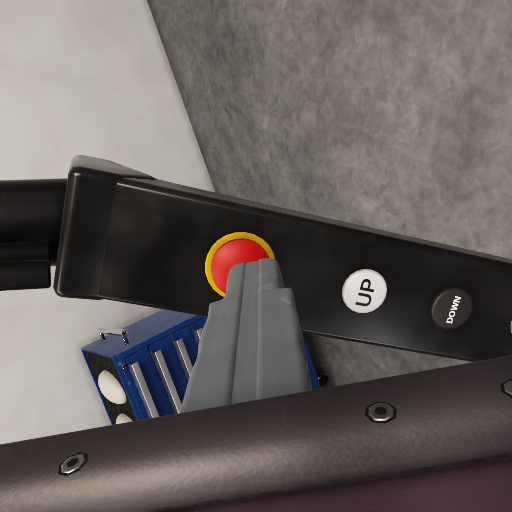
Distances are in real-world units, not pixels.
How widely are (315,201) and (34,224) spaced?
1.661 m

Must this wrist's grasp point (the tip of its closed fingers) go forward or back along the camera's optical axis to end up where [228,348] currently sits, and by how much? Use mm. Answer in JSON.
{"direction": "back", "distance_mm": 71}

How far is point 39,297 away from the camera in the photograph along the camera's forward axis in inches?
71.02

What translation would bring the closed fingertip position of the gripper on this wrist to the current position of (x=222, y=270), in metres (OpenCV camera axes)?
(-0.018, -0.006, 0.031)

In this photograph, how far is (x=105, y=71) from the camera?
2.084 m

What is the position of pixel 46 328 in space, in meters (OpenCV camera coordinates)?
(-0.903, 0.313, 1.807)

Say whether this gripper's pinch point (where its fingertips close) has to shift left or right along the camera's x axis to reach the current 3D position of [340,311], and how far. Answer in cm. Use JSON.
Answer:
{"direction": "right", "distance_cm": 4.7}

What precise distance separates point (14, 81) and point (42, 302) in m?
0.976

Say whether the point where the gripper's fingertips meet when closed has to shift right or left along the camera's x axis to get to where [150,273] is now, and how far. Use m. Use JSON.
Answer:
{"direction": "left", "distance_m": 0.057}

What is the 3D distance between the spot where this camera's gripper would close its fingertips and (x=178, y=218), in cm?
6.1

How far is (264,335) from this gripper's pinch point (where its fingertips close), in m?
0.070

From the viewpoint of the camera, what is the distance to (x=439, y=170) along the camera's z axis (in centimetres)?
137.2

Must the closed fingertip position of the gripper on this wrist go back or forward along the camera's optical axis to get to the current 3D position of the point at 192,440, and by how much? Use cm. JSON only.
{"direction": "back", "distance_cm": 11.7}

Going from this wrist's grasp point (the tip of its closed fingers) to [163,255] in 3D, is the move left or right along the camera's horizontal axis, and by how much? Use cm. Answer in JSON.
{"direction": "left", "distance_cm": 5.0}

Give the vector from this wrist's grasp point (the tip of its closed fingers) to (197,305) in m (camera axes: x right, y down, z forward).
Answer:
(-0.033, 0.014, 0.043)

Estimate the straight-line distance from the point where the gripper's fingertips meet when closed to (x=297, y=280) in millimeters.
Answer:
51

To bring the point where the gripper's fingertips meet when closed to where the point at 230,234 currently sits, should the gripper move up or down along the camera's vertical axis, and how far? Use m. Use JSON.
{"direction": "up", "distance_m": 0.024}

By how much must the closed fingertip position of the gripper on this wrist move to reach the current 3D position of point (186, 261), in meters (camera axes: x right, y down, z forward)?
(-0.038, -0.010, 0.037)

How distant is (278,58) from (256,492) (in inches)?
73.45

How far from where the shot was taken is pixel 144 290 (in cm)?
22.3
